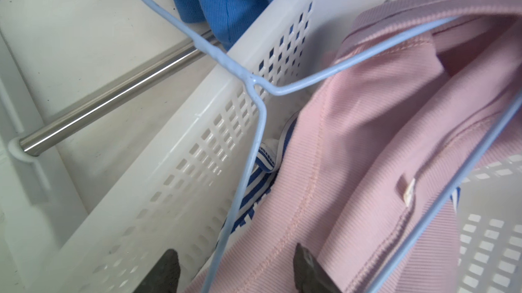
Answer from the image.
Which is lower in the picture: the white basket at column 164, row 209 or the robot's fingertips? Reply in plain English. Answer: The robot's fingertips are lower in the picture.
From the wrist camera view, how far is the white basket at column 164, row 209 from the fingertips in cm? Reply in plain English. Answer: Distance is 5.6 cm.
